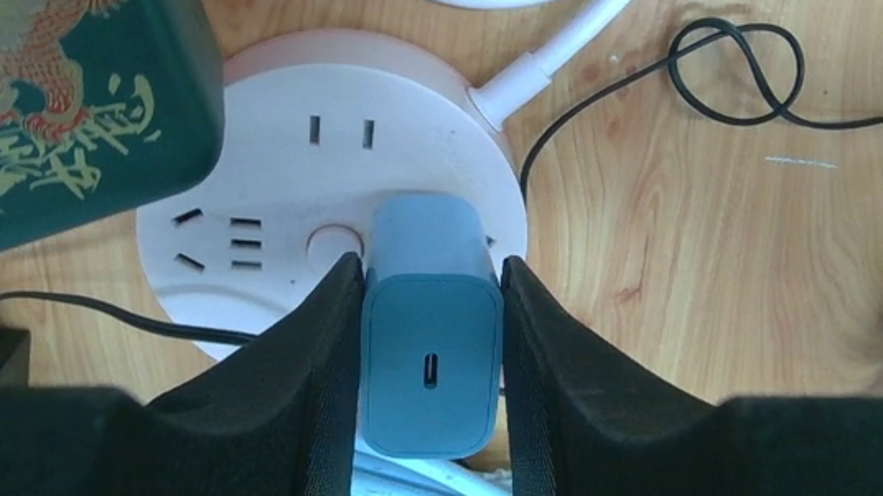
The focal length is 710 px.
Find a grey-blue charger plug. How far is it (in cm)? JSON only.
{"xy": [432, 350], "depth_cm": 12.7}
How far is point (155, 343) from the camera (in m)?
0.231
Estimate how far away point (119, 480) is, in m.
0.036
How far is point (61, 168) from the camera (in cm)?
10.4
